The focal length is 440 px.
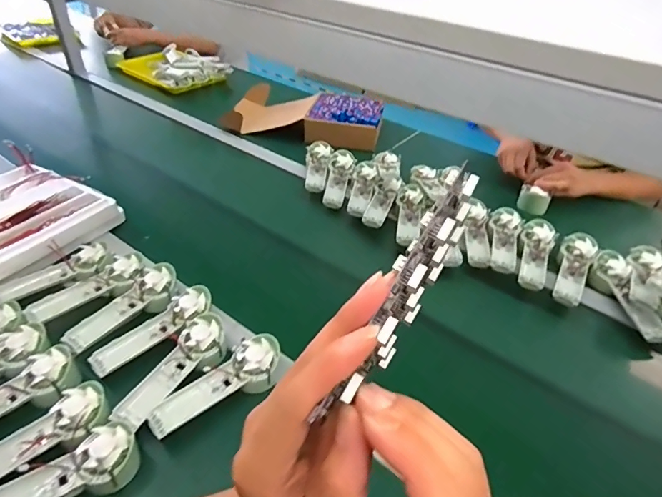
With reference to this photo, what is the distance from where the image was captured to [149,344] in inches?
25.60

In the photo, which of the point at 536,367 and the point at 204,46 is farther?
the point at 204,46

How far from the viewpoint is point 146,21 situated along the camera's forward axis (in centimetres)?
174.2

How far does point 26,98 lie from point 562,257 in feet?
6.572

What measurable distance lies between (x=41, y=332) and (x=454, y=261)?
647 mm

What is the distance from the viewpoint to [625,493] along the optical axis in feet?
1.876

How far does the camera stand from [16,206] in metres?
0.850

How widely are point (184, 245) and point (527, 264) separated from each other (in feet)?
2.902

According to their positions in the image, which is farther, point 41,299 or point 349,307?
point 41,299

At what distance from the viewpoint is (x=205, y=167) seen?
168.2cm

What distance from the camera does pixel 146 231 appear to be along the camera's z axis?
130.4cm

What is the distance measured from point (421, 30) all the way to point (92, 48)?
1.909 meters

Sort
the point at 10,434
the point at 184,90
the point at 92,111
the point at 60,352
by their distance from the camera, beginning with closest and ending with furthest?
1. the point at 10,434
2. the point at 60,352
3. the point at 184,90
4. the point at 92,111

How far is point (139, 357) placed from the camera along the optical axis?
0.632 m

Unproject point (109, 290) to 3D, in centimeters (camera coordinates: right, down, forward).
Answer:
(-35.4, 6.7, 72.8)

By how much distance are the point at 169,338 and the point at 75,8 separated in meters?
1.512

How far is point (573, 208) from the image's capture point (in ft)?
3.533

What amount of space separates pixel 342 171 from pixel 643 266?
0.613 meters

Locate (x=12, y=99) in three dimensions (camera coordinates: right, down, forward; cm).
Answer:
(-126.8, -59.6, 179.2)

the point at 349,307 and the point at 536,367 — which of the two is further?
the point at 536,367

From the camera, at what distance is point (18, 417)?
0.568 m

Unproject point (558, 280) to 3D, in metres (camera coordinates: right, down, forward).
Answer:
(0.396, 0.055, 0.759)

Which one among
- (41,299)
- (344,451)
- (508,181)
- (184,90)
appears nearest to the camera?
(344,451)
